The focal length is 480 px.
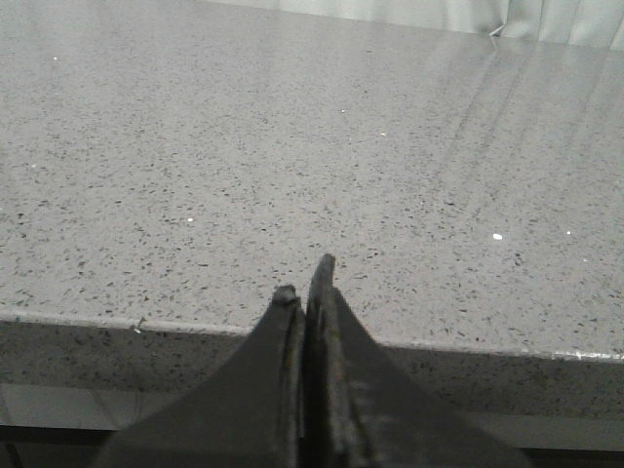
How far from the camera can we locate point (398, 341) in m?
0.185

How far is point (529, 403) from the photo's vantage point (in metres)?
0.199

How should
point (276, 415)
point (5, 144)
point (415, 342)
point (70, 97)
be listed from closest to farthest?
point (276, 415), point (415, 342), point (5, 144), point (70, 97)

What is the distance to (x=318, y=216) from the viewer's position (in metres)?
0.253

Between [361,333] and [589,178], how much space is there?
30.2cm

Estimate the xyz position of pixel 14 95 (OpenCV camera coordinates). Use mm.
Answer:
(-214, -84, 346)

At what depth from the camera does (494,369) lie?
0.622 feet

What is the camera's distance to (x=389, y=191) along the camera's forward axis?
0.935ft

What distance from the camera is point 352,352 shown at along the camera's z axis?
8.6 cm

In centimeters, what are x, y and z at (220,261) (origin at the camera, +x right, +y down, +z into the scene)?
(-4.1, 2.2, 21.4)

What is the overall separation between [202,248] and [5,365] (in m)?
0.087

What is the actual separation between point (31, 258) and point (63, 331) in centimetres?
4.3

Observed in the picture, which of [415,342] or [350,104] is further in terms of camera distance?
[350,104]

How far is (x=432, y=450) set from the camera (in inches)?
2.33

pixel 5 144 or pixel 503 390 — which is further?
pixel 5 144

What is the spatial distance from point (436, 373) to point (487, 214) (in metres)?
0.116

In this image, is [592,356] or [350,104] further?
[350,104]

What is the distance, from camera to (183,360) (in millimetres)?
185

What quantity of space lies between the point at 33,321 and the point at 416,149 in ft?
0.842

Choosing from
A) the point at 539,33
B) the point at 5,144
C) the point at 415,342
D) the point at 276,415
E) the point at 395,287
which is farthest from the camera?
the point at 539,33

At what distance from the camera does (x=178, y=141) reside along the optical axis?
1.018ft

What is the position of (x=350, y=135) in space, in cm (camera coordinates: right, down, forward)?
(2.8, -5.7, 35.1)

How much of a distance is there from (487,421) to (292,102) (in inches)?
10.89
